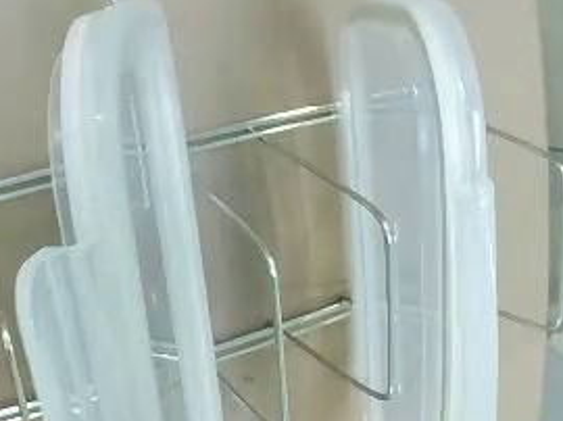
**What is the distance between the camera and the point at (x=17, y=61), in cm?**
Approx. 25.2 cm.

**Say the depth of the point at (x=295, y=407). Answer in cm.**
Approx. 34.1 cm.

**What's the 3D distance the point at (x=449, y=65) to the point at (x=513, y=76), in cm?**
Approx. 21.8 cm.

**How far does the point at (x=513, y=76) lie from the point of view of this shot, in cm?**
Approx. 35.3 cm.

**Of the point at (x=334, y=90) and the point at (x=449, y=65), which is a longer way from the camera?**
The point at (x=334, y=90).

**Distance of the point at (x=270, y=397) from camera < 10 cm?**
No.

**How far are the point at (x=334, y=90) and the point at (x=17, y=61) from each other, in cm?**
Approx. 12.8 cm.

